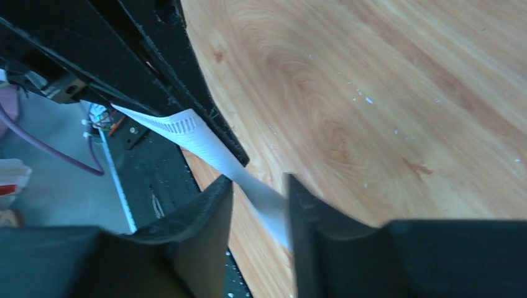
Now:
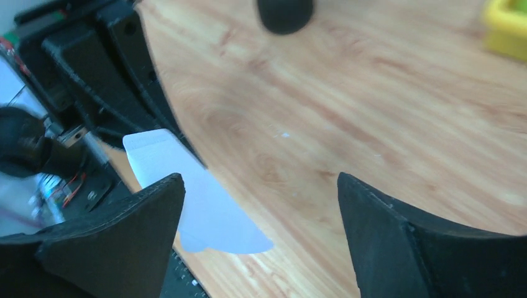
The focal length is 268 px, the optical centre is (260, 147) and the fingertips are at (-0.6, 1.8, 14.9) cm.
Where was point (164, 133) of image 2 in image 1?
[189, 117]
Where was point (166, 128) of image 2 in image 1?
[189, 106]
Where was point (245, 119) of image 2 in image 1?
[316, 68]
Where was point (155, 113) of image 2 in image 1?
[167, 78]
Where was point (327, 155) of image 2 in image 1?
[426, 141]
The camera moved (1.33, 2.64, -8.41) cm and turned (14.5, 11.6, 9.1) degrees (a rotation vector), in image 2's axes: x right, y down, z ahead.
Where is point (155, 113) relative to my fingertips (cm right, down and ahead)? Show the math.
In image 1: (167, 78)
Lens distortion: small
Corrected for the turn = (167, 78) rotated by (-14.5, -11.6, -9.1) degrees = (99, 165)
Disparity in x = 99 - 155 = -56 px
Pixels from centre = 99 - 260 = -161 px
Depth = (focal length * move right - pixels from centre * move ahead) / disparity = (268 * 1.33 - (-161) * (-8.41)) / (-56) = (356.44 - 1354.01) / (-56) = -997.57 / (-56) = 17.8 cm
Right of the camera = (x - centre x) * depth / focal length = (155 - 260) * 17.8 / 268 = -7.0 cm
Down from the camera = (y - centre y) * depth / focal length = (113 - 147) * 17.8 / 268 = -2.3 cm
Offset = (right, down, depth) - fingertips = (-7.0, -2.3, 17.8) - (-0.6, 1.8, 14.9) = (-6.4, -4.1, 2.9) cm
Is that point where the fingertips would close? no
